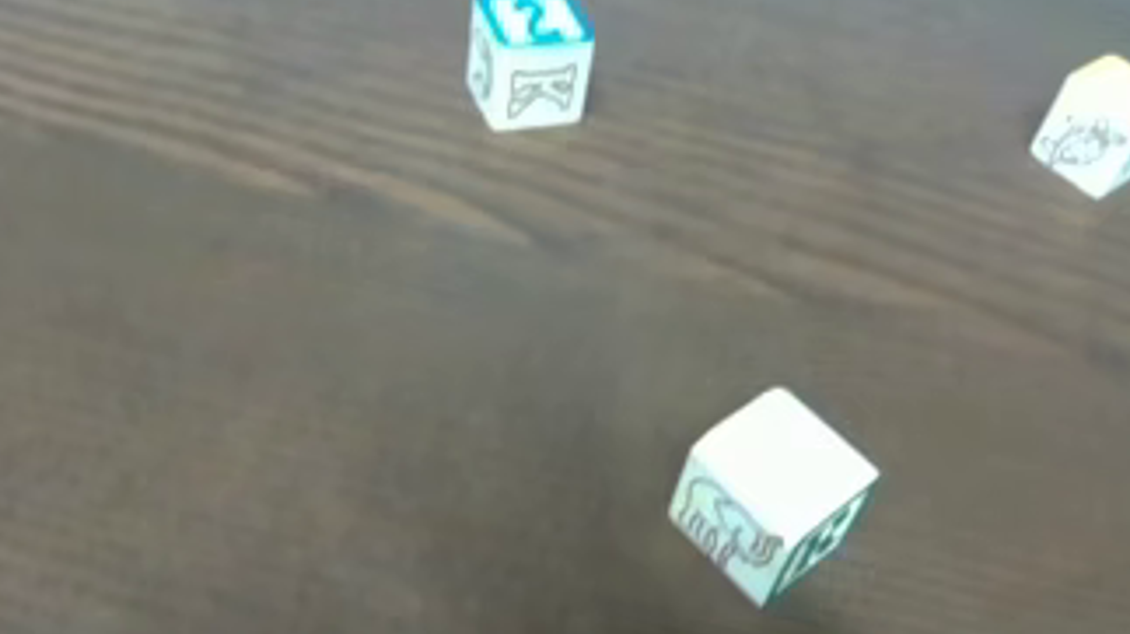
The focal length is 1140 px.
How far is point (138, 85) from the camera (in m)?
0.332
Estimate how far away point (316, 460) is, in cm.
25.8
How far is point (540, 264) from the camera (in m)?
0.310
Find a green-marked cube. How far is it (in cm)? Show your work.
Location: (778, 492)
Edges: (705, 556), (831, 429)
Span in pixels = √((831 − 705)² + (556 − 429)²) = 179 px
Physical span ≈ 3.9 cm
Depth = focal length × physical span / span in pixels = 1140 × 3.9 / 179 = 24.8 cm
